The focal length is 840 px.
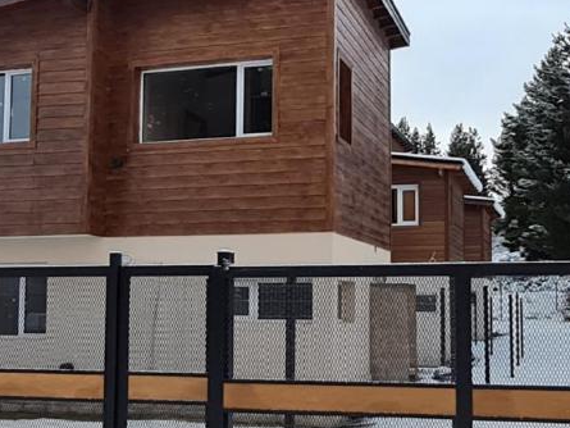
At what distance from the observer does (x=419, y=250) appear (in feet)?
65.1

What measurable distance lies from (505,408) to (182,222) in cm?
609

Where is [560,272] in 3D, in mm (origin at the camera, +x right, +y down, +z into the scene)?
(1690, 359, 5217)

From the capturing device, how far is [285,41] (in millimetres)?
10501

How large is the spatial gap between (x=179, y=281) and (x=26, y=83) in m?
5.58

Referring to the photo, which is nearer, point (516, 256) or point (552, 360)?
point (552, 360)

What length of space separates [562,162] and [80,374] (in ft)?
86.6

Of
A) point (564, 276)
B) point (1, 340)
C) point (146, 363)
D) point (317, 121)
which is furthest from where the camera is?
point (317, 121)

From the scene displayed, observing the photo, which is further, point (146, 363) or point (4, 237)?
point (4, 237)

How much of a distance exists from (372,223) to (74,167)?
14.4ft

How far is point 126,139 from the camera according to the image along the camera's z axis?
36.1ft

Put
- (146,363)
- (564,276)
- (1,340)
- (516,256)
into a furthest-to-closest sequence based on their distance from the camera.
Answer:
(516,256) > (1,340) > (146,363) > (564,276)

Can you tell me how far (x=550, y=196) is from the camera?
96.8ft

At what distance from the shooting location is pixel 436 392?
17.8ft

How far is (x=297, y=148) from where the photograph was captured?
10.3 meters

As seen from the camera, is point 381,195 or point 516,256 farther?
point 516,256

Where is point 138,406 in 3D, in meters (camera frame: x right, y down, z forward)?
(-1.16, 1.54, 6.63)

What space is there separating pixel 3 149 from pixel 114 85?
1720 millimetres

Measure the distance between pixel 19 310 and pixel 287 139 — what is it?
12.5 feet

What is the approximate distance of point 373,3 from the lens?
1236 centimetres

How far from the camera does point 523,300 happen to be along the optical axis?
26.5ft

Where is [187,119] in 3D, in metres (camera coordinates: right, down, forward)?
(-1.27, -1.22, 10.96)

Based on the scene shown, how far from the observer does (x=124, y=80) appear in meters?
11.1
